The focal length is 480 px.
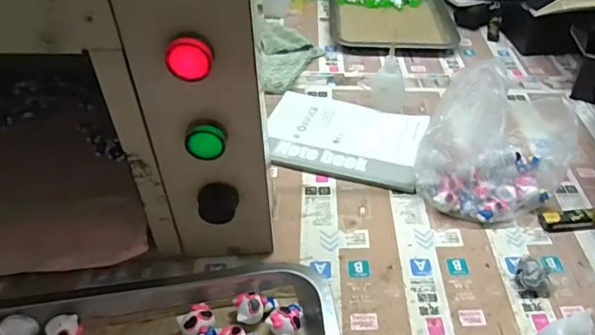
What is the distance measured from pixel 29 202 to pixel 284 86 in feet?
1.029

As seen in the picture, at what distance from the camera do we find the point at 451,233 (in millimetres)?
475

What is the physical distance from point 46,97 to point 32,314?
0.969ft

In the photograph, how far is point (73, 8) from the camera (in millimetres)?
309

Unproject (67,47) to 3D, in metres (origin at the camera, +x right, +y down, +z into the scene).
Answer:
(-0.138, -0.074, 0.326)

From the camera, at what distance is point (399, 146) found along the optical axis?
0.577 meters

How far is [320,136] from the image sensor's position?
58.3cm

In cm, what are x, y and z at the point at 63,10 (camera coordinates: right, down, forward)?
(-13.4, -9.2, 31.1)

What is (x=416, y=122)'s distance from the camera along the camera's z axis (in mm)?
605

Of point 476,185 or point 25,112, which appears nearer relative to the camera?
point 476,185

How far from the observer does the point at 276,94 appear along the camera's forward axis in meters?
0.660

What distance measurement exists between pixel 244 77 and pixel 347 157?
0.772 feet

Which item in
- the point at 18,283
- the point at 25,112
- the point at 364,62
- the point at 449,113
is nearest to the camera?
the point at 18,283

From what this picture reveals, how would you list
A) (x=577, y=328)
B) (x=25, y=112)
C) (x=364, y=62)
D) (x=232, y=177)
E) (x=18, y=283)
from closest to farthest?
(x=577, y=328) → (x=232, y=177) → (x=18, y=283) → (x=25, y=112) → (x=364, y=62)

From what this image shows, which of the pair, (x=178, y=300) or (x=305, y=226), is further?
(x=305, y=226)

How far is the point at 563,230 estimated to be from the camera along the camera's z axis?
0.467 meters

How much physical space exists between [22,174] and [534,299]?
525 mm

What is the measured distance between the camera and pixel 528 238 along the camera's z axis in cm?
46.6

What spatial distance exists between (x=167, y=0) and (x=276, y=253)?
24.6cm

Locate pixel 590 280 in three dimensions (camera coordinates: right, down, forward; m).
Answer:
(0.280, 0.108, 0.422)

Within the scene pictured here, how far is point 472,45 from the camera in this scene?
754mm

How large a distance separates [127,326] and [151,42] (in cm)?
22.7

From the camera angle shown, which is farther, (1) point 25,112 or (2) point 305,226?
(1) point 25,112
